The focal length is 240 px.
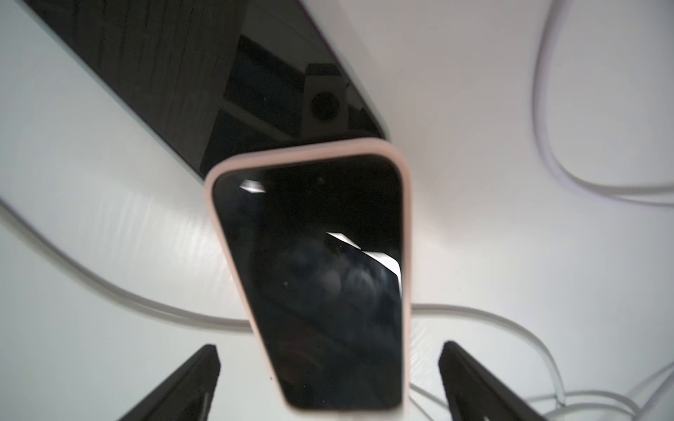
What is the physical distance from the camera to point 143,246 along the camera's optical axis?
120 millimetres

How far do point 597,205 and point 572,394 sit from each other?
152mm

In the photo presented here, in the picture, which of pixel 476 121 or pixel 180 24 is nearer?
pixel 180 24

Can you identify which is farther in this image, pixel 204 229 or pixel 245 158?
pixel 204 229

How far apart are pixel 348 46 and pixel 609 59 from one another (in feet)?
0.366

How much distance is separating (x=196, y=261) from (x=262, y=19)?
108 mm

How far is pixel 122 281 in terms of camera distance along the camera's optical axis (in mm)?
127

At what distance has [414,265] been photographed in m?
0.133

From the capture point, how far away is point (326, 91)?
0.092 metres

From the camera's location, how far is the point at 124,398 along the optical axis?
0.524 ft

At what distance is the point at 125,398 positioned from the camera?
6.29 inches

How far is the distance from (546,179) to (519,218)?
2.1 cm

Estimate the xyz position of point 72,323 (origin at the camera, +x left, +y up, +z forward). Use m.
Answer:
(0.150, -0.058, 0.135)

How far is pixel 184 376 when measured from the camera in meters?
0.073

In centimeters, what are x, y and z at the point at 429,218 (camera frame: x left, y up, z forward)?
(-5.0, -0.1, 12.3)

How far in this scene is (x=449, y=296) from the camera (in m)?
0.141
